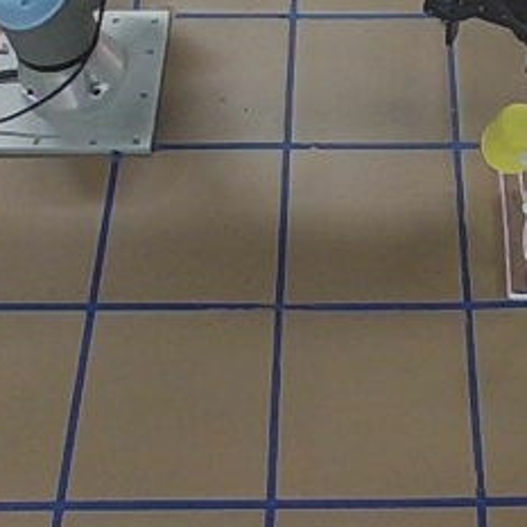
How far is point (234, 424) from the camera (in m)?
0.992
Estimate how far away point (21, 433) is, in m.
0.987
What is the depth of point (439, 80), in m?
1.235
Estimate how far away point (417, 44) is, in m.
1.267
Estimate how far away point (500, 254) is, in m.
1.090
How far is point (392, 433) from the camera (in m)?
0.985
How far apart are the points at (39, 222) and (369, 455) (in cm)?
53.9
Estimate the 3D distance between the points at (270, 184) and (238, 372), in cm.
26.4
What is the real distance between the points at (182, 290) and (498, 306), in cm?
40.6
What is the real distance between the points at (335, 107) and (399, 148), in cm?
11.4
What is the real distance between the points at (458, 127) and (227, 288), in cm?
39.5
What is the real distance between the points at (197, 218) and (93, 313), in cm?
18.0
